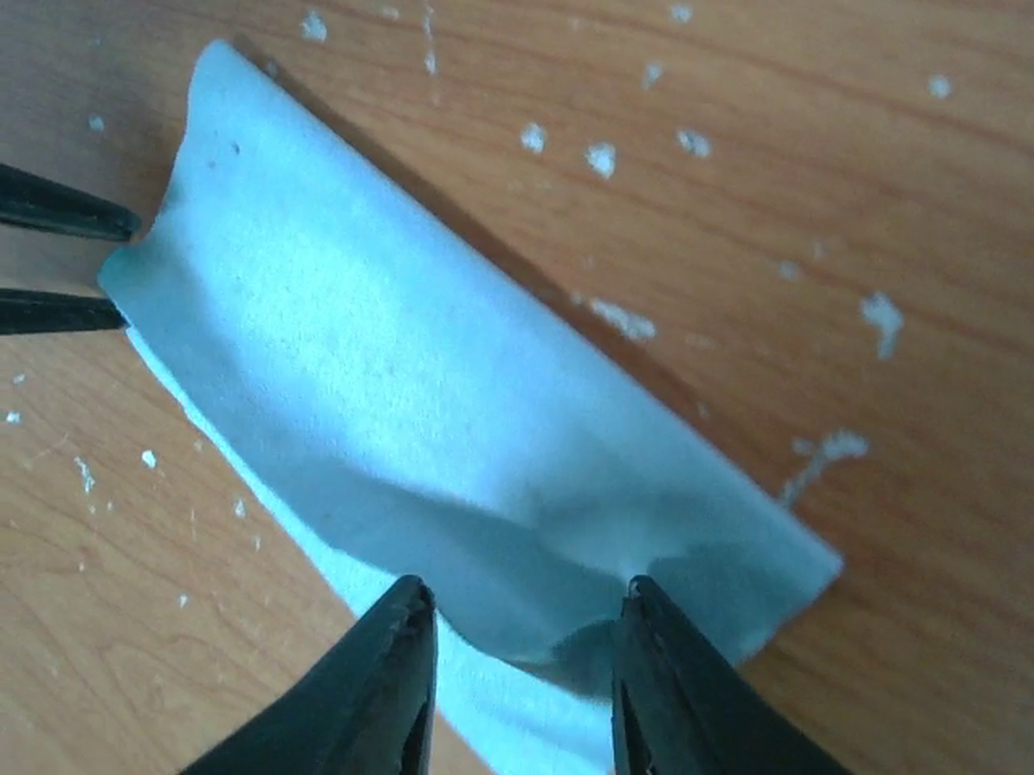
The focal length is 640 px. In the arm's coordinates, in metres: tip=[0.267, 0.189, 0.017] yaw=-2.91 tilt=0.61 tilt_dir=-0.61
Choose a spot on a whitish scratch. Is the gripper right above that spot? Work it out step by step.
Whitish scratch: pixel (881, 314)
Going straight down, the gripper lands at: (545, 584)
Offset right in the image ≈ 0.048 m
Offset up in the image ≈ 0.041 m
Image right, in the arm's axes = (cos(yaw), sin(yaw)) = (cos(-2.91), sin(-2.91)) = (-0.973, -0.230)
Image up, in the arm's axes = (-sin(yaw), cos(yaw)) = (0.230, -0.973)
Move = offset right × image right + offset up × image up = 0.048 × (-0.973, -0.230) + 0.041 × (0.230, -0.973) = (-0.037, -0.051) m
Target = tip + move = (0.267, 0.189) + (-0.037, -0.051) = (0.230, 0.138) m
Length of the move = √((-0.037)² + (-0.051)²) = 0.063 m
Lined up (within 0.02 m)? 0.063 ≥ 0.02, so no
